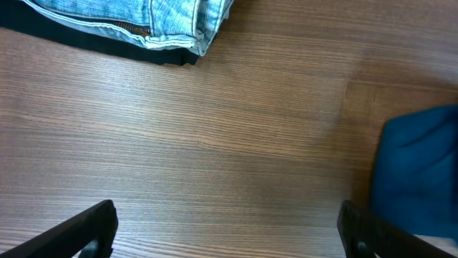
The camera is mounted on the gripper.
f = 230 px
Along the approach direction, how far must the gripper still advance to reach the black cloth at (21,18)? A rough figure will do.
0.19m
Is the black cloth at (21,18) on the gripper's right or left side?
left
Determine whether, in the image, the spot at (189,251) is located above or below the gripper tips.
below
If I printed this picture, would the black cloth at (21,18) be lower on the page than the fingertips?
no
